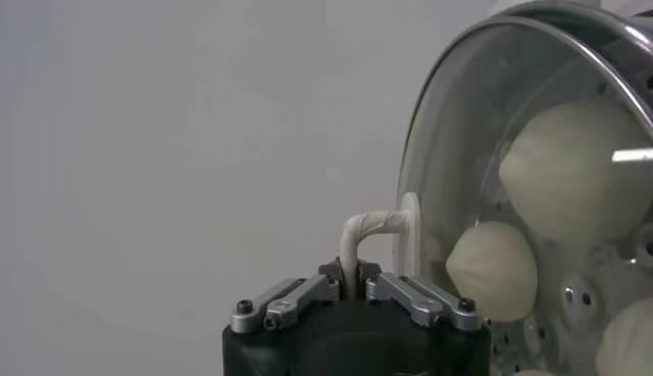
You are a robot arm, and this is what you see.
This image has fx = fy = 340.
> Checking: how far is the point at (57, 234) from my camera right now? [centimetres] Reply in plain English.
Looks like 47.6cm.
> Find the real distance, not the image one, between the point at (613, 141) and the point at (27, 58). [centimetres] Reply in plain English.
I'd say 64.5cm.
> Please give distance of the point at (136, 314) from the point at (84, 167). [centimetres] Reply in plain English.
My estimate is 22.6cm.
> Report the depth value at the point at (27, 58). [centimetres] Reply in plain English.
I'd say 44.9cm.
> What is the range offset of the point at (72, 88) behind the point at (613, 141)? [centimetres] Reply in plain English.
It's 26.3cm farther away.
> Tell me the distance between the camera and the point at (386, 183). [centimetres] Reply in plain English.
Estimated at 51.0cm.
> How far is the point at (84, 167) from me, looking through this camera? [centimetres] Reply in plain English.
Maybe 47.0cm.
